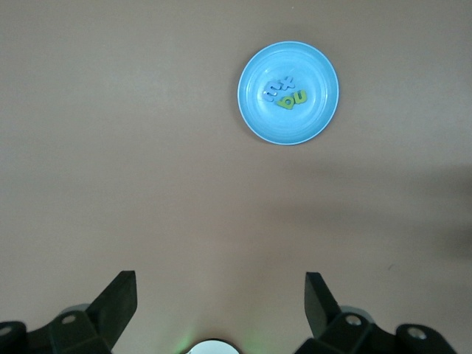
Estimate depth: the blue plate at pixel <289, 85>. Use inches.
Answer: Looks like 22.9 inches.
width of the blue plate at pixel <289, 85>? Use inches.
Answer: About 7.9 inches, judging by the image.
